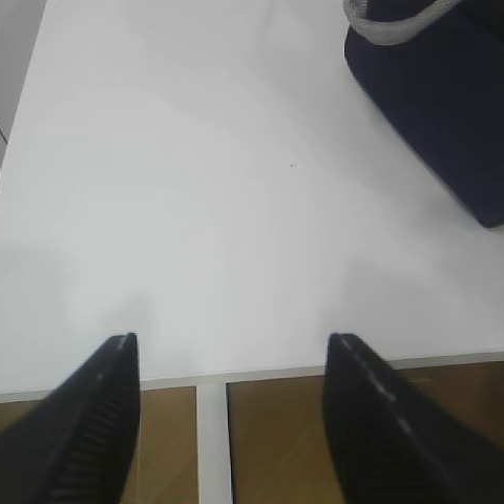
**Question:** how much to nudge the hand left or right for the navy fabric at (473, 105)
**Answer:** 15.9 centimeters to the right.

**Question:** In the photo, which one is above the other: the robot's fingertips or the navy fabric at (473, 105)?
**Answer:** The navy fabric at (473, 105).

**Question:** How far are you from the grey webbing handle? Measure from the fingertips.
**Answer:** About 27.2 centimeters.

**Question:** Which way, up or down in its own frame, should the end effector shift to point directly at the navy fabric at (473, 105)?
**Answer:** Up.

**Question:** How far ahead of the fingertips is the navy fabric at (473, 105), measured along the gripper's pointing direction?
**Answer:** About 24.9 centimeters.

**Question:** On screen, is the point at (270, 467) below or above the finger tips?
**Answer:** Below.

